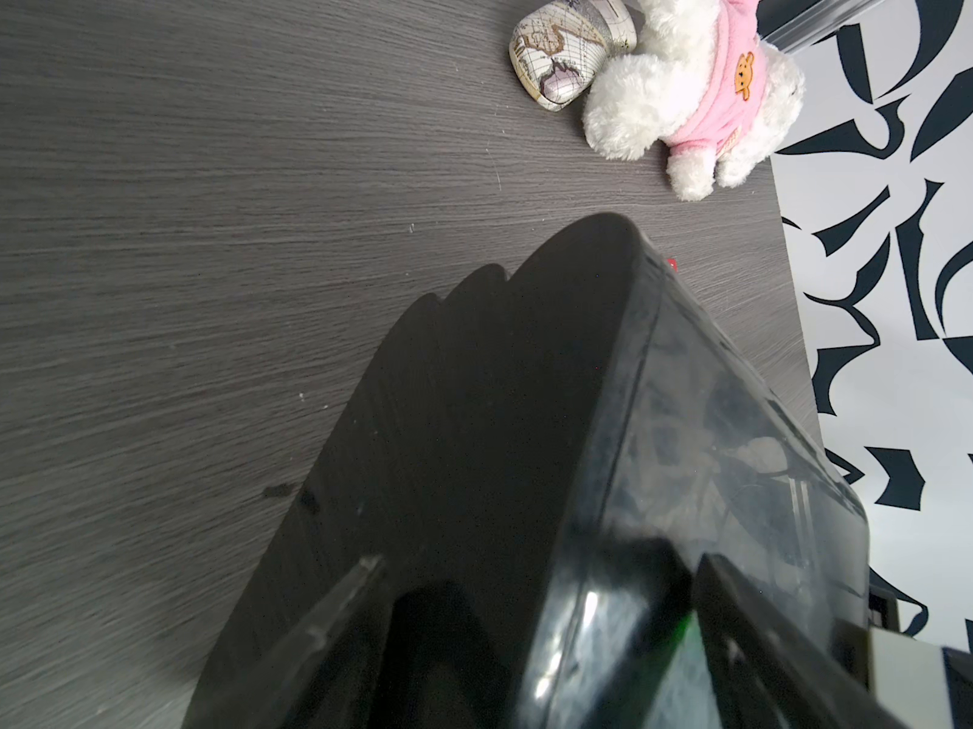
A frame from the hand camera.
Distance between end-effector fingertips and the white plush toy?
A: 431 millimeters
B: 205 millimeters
A
